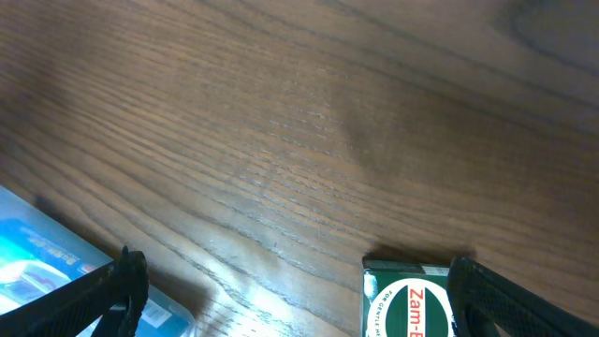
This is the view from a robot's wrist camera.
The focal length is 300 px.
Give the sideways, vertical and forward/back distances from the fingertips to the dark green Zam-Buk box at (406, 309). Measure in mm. 65 right / 81 down / 58 forward
